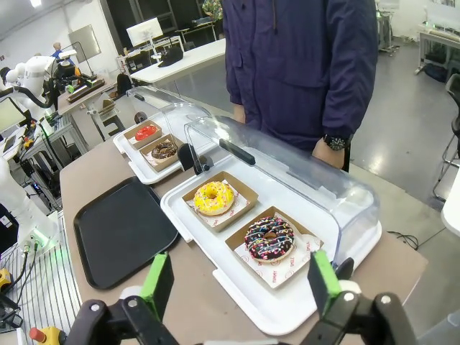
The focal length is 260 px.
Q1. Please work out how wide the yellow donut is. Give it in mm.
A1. 92 mm

